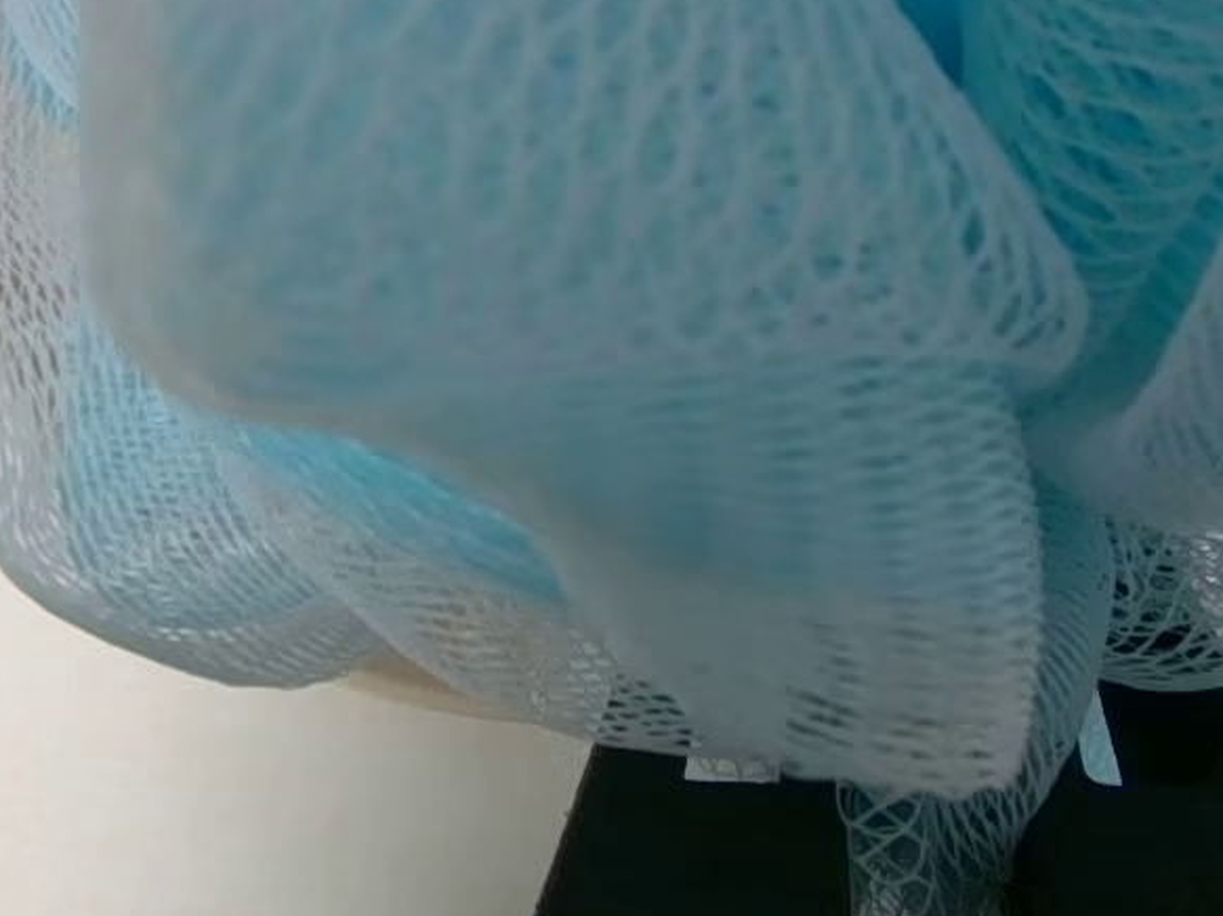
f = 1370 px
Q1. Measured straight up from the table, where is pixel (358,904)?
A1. 0 millimetres

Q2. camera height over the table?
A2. 261 millimetres

